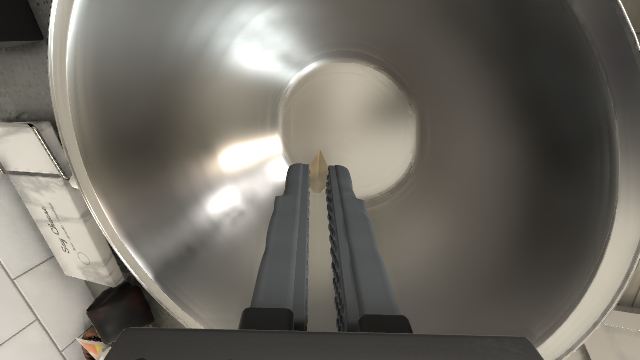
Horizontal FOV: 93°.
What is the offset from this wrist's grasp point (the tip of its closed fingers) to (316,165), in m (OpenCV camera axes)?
(-0.001, -0.007, -0.005)

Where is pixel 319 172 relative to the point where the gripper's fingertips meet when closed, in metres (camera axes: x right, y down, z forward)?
(0.001, -0.003, -0.003)

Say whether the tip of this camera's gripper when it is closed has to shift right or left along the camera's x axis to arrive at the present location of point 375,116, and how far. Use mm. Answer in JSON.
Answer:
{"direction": "right", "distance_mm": 42}

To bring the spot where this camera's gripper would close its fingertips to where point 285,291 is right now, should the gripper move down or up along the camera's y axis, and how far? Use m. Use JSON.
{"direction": "down", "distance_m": 0.031}

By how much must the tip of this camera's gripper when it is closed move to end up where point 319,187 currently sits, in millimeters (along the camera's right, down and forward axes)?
(1, 5, 2)

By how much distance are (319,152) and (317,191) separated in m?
0.023

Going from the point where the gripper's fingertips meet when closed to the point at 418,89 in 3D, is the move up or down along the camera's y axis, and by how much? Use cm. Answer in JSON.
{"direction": "up", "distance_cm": 5.8}

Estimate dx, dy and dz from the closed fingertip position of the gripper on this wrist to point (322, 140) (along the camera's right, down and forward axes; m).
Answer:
(0.003, -0.031, 0.081)

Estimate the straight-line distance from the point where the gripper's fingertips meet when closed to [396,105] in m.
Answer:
0.091

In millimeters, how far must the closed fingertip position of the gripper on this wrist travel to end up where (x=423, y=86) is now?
93

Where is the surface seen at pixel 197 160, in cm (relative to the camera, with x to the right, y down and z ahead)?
(-9.6, -1.5, 23.8)

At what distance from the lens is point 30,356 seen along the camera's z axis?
45.8cm

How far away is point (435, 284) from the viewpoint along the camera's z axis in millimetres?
197

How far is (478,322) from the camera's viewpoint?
157mm

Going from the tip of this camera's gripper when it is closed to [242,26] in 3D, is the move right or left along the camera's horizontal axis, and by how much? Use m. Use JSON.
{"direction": "left", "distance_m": 0.048}

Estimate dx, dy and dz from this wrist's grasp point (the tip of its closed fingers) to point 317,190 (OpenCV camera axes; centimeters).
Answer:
(0.0, 0.7, 0.3)

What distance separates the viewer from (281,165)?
0.268 meters

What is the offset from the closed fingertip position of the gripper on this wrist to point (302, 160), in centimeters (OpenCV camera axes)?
(-1.4, -1.6, 9.6)
